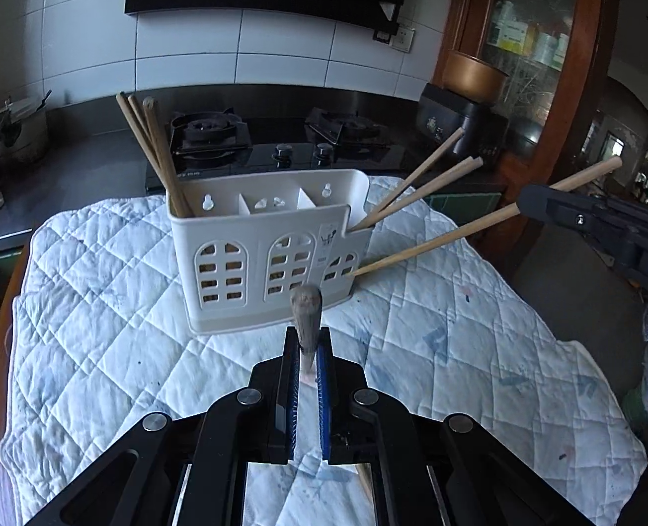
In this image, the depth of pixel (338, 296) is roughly 356 mm.
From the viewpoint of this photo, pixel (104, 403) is 206 mm away.
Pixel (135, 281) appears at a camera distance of 321 mm.
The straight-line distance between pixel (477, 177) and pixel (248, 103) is 798 mm.
